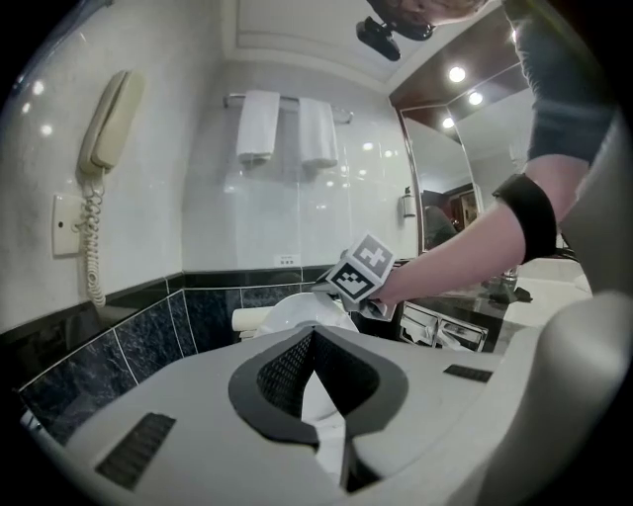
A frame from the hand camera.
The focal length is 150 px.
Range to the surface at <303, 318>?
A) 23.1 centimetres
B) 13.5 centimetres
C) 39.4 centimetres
C)
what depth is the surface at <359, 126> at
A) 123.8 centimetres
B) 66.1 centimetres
B)
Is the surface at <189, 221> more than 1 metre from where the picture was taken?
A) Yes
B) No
B)
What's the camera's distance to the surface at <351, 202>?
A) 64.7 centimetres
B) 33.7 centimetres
A)
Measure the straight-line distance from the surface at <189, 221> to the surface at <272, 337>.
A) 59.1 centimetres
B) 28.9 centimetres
A)
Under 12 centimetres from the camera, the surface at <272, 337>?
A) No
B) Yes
B)
